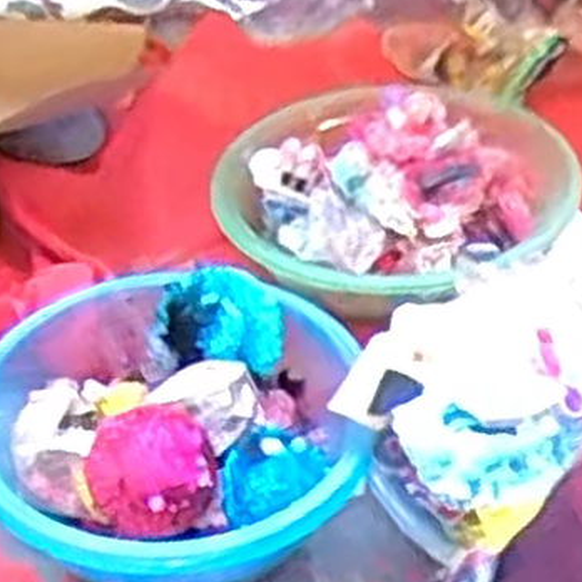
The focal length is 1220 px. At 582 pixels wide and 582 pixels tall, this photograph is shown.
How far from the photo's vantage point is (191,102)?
105.0 centimetres

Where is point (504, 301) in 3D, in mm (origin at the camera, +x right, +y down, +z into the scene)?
(113, 7, 668)

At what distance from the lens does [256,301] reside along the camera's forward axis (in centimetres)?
71.7

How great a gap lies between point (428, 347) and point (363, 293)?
12.5cm

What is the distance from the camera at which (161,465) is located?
1.995ft

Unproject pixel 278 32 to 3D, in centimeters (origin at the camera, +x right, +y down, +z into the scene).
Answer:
(-1.3, -23.6, 115.6)

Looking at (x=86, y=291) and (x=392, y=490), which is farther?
(x=86, y=291)

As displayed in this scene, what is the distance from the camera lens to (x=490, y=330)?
2.112 ft

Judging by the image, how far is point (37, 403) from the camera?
0.681m

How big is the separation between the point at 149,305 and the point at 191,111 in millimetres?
353

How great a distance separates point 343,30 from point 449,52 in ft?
0.395

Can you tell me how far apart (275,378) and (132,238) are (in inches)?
11.43

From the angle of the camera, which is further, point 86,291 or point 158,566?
point 86,291

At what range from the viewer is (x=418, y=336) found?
656 mm

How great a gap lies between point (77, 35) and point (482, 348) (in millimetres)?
639

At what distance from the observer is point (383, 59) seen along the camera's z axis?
117.8 cm

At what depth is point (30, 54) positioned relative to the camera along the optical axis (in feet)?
3.636

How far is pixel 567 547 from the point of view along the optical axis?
0.322 meters

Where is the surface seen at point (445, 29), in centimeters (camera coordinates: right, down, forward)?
(13.2, -22.5, 110.9)

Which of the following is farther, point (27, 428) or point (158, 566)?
point (27, 428)

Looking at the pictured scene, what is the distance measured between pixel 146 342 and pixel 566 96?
1.559 ft
